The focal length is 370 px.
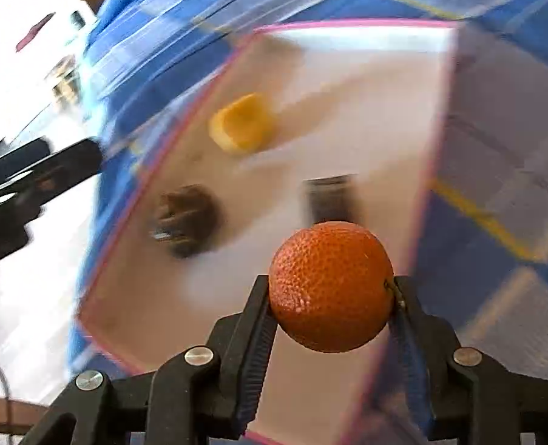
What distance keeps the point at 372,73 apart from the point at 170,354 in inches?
9.81

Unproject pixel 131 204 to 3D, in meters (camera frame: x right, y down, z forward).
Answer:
(-0.102, -0.011, 0.254)

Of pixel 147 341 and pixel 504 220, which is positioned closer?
pixel 504 220

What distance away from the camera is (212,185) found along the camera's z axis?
27.1 cm

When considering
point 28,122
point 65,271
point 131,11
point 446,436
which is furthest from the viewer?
point 28,122

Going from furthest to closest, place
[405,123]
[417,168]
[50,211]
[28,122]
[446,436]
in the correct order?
1. [28,122]
2. [50,211]
3. [405,123]
4. [417,168]
5. [446,436]

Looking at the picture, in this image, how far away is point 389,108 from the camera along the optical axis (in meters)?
0.244

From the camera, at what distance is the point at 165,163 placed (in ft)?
0.894

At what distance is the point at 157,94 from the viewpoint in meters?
0.364

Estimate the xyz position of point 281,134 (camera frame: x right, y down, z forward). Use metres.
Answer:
(0.005, -0.065, 0.270)

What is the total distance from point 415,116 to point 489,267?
0.378 ft

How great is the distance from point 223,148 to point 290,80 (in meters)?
0.083

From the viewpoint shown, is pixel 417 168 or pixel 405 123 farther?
pixel 405 123

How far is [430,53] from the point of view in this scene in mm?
253

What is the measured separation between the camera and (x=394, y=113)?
0.784 ft

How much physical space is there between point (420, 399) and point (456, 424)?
0.011 metres

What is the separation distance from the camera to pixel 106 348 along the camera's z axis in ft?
0.658

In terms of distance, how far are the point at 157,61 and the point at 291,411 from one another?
1.359ft

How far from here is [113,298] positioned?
0.246 m

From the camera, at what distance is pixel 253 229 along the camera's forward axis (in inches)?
9.27

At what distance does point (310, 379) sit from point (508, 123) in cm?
20.2

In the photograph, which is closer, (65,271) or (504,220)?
(504,220)

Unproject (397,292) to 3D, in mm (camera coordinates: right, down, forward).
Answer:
(36, 21, 105)
